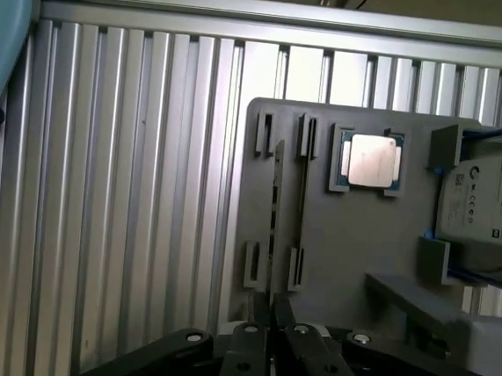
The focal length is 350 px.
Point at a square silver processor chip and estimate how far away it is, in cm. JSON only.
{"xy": [374, 153], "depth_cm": 28.6}
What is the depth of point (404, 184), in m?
0.296
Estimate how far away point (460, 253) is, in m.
0.264
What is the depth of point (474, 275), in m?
0.248
